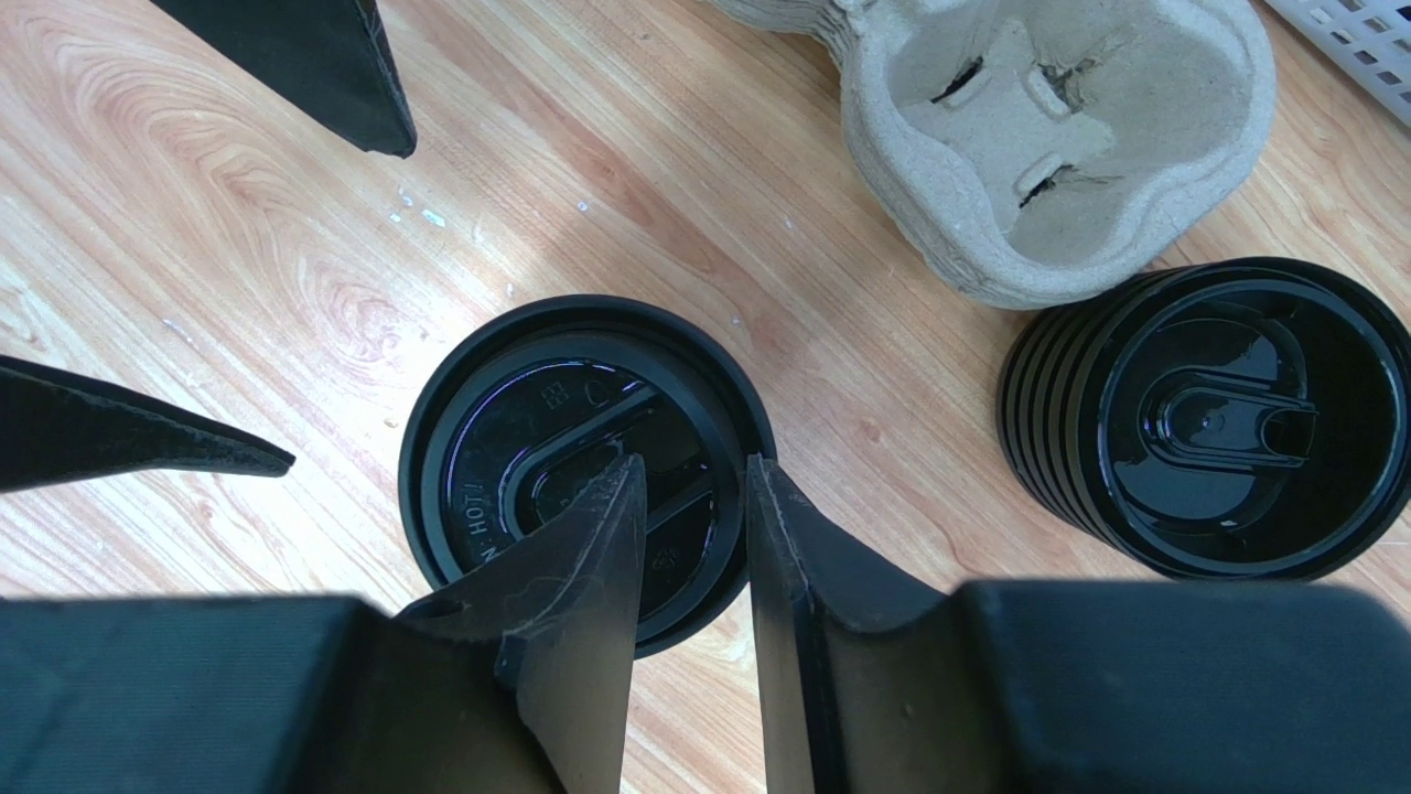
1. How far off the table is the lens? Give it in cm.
26.2
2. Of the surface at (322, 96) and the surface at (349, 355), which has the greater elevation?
surface at (322, 96)
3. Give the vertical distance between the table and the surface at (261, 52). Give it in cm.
12.1
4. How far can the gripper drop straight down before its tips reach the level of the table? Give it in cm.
11.3
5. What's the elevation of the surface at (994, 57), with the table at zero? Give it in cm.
2.3
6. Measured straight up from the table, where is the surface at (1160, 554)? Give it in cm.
7.4
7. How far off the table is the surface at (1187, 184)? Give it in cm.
6.4
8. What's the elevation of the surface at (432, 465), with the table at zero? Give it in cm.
10.9
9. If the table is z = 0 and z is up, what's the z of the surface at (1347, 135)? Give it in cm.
0.0
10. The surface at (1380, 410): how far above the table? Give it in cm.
7.7
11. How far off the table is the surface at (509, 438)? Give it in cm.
10.7
